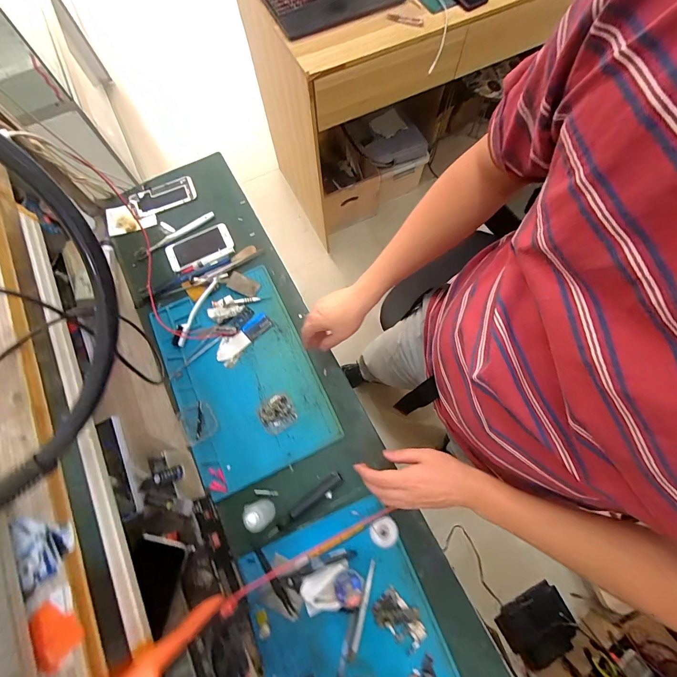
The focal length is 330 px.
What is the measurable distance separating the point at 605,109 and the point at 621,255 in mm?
88

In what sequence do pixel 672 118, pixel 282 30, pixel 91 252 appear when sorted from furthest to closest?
pixel 282 30 → pixel 91 252 → pixel 672 118

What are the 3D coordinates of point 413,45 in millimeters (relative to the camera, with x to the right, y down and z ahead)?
(196, -770, 867)

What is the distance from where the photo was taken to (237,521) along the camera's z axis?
75.1 centimetres

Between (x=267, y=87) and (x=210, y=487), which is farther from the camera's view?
(x=267, y=87)

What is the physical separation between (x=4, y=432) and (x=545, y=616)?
1.439 metres

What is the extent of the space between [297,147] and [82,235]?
1248 mm

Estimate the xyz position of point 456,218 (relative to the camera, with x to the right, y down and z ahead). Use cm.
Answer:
(14.9, -15.2, 41.6)

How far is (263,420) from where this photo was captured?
22.36 inches

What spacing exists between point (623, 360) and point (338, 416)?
16.86 inches

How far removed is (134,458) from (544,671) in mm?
1283

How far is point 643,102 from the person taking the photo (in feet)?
0.592

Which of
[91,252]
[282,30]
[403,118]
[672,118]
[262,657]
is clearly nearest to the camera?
[672,118]

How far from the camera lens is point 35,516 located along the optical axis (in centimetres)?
27.2

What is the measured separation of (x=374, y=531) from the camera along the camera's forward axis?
0.514 meters

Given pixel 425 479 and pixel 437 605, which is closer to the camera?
pixel 425 479

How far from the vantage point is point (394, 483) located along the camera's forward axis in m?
0.430

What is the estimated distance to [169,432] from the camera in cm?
56.9

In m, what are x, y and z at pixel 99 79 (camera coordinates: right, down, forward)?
(-1.276, -1.386, 1.765)

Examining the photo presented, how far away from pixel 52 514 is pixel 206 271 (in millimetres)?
482

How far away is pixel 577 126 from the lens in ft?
0.711

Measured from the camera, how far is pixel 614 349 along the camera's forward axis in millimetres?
217
